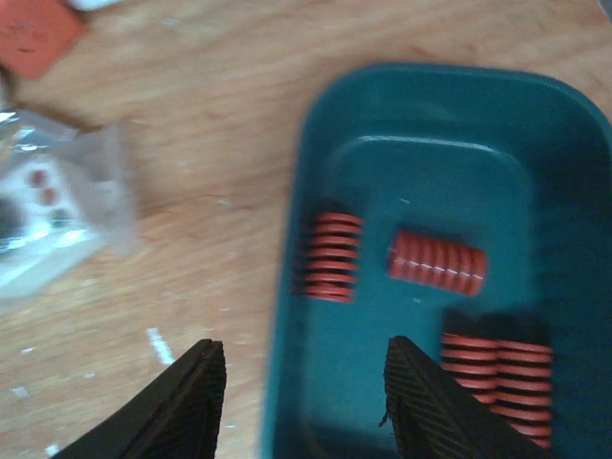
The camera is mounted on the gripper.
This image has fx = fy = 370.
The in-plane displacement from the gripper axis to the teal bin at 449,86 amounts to 7.9cm right and 5.0cm up.
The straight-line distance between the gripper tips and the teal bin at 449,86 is 17.8cm.
